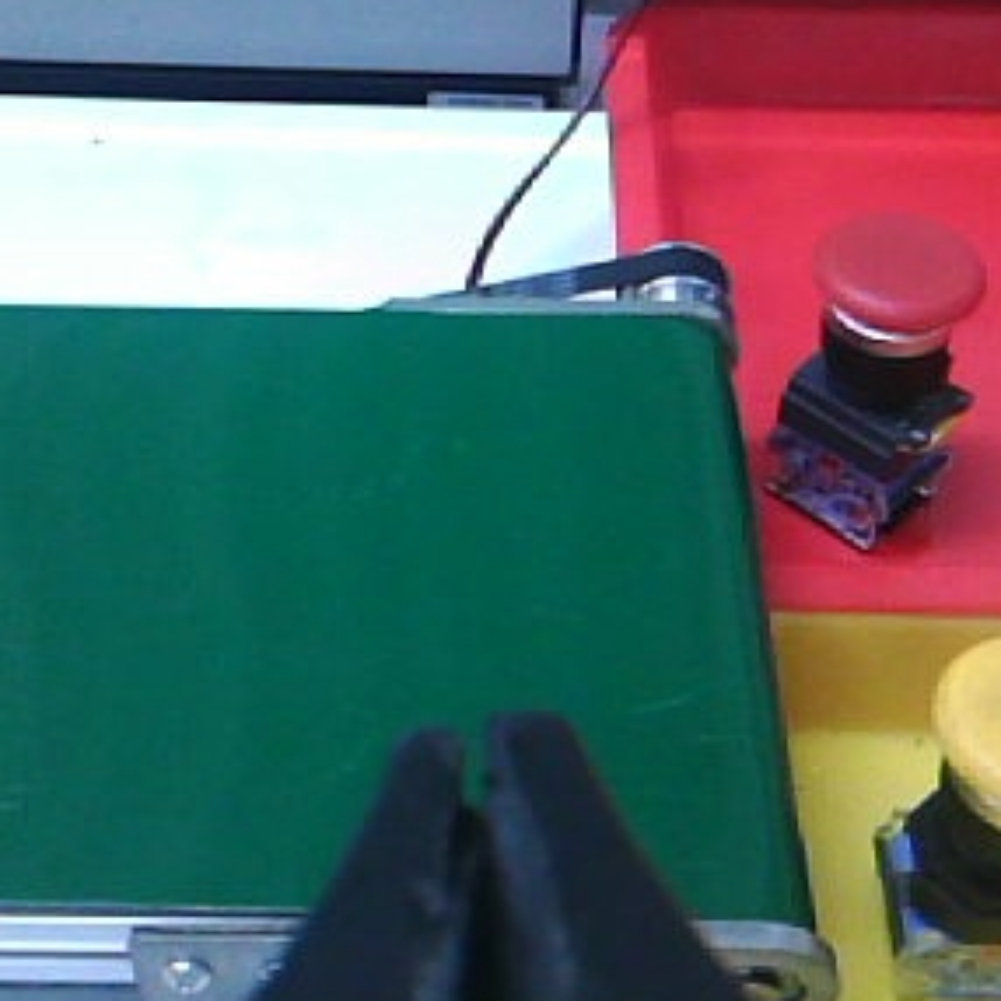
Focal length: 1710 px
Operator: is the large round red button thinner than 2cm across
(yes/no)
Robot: No.
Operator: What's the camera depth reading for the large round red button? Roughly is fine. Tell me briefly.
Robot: 38cm, roughly.
